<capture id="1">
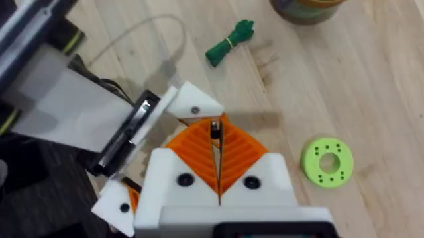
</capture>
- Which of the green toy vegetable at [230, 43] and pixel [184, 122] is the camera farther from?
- My answer is the green toy vegetable at [230, 43].
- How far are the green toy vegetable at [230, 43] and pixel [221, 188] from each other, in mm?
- About 350 millimetres.
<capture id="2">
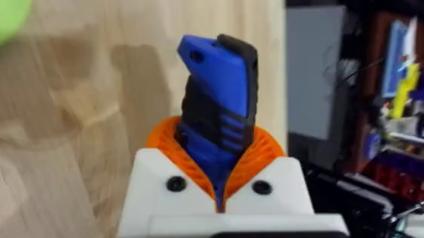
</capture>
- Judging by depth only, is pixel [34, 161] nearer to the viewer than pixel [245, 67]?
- No
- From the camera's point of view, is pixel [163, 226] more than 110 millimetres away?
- No
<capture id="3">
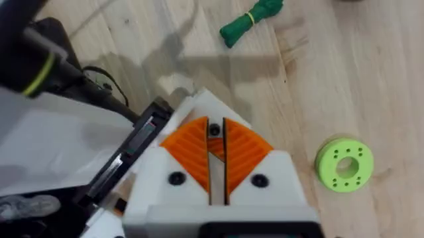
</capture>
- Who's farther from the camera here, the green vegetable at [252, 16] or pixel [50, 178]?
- The more distant is the green vegetable at [252, 16].
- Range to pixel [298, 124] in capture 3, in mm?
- Roughly 389 millimetres.
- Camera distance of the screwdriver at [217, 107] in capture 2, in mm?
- It's 122 millimetres away.
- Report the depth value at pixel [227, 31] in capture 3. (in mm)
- About 334 millimetres from the camera.
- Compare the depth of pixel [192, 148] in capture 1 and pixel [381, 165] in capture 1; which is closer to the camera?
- Pixel [192, 148] in capture 1 is closer to the camera.
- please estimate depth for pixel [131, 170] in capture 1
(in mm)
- 438 millimetres, roughly.
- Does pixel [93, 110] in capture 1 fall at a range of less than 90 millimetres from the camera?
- No
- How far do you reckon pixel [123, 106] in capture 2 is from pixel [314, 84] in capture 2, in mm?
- About 1215 millimetres.
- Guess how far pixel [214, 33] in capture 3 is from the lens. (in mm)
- Looks like 356 millimetres.
